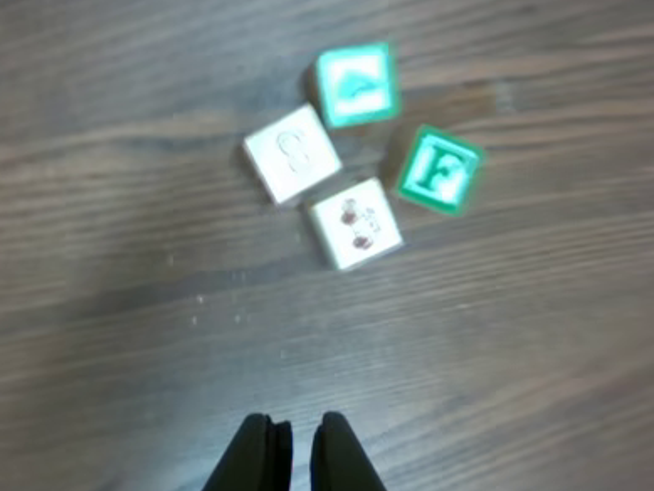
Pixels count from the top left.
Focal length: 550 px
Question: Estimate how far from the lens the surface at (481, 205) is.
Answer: 269 mm

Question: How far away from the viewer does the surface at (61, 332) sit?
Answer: 242 mm

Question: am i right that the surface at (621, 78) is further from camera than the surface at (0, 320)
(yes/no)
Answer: yes

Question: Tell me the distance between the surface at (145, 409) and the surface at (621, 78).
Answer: 277 mm

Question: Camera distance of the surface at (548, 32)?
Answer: 262 mm

